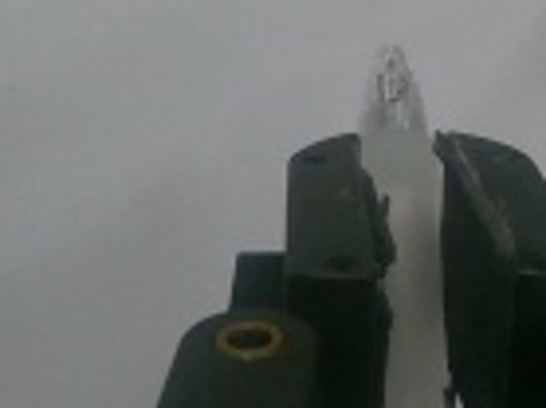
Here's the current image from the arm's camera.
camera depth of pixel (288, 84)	173 millimetres
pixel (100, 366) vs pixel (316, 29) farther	pixel (316, 29)
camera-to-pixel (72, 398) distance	133 millimetres
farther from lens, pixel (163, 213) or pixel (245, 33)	pixel (245, 33)
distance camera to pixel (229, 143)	163 millimetres
